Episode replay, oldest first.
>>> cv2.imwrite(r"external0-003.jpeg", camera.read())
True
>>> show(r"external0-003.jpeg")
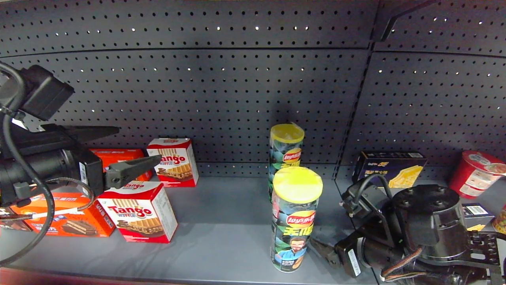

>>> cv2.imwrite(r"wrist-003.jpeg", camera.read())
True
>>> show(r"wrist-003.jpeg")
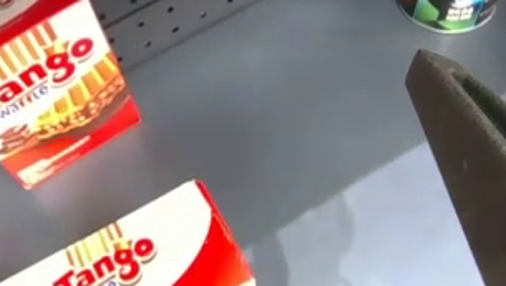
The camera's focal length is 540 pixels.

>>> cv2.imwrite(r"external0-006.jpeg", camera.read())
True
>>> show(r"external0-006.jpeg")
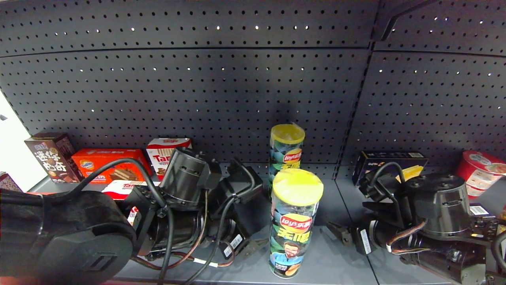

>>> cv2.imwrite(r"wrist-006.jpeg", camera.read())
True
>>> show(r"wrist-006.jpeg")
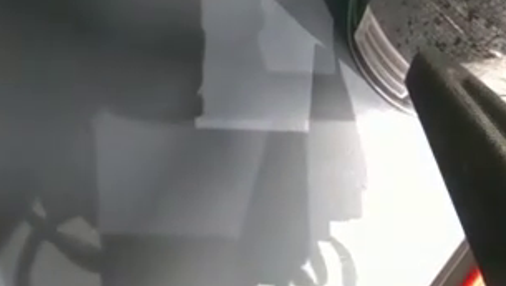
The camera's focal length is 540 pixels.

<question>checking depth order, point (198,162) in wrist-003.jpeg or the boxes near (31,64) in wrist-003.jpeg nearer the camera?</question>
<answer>the boxes near (31,64) in wrist-003.jpeg</answer>
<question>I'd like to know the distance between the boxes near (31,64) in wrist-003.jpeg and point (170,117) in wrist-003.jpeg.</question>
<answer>130 mm</answer>
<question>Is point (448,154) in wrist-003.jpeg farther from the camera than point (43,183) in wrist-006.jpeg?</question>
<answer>no</answer>
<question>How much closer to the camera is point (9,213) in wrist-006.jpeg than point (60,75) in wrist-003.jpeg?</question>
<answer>127 mm</answer>
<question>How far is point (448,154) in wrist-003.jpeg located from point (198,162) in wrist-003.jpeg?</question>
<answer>276 mm</answer>
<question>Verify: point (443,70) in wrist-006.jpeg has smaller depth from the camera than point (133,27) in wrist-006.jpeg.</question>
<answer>yes</answer>
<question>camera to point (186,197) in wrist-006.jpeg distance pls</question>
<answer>184 mm</answer>
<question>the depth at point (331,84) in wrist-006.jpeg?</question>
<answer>184 mm</answer>
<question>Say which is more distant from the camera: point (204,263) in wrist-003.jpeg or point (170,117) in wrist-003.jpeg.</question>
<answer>point (170,117) in wrist-003.jpeg</answer>
